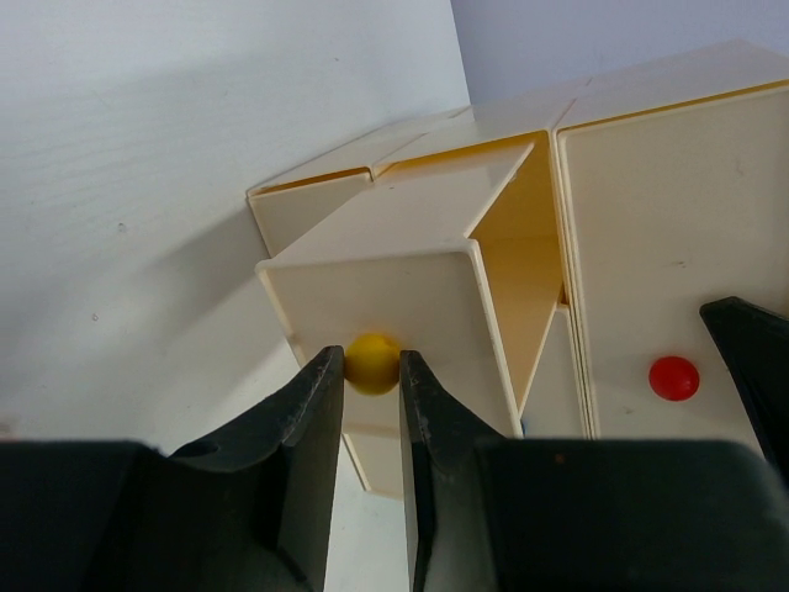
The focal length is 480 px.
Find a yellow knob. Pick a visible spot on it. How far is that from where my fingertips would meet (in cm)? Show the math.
Where the fingertips would meet: pixel (371, 358), depth ≈ 14.9 cm
Yellow knob: pixel (374, 354), depth ≈ 14.4 cm
Ahead = object depth - fingertip depth = 14.4 - 14.9 = -0.5 cm
Right of the fingertips ≈ 0.1 cm
Down from the fingertips ≈ -0.2 cm
Distance = √(ahead² + right² + down²) = √((-0.5)² + 0.1² + (-0.2)²) = 0.5 cm
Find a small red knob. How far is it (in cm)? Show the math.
Pixel: (674, 379)
Edge pixels: (674, 357), (674, 400)
Size in the image = 400 - 357 = 43 px
Real size ≈ 1.9 cm
Depth = focal length × real size / size in the image = 480 × 1.9 / 43 = 21.2 cm
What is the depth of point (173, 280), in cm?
21.8
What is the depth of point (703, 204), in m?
0.18
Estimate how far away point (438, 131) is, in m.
0.27
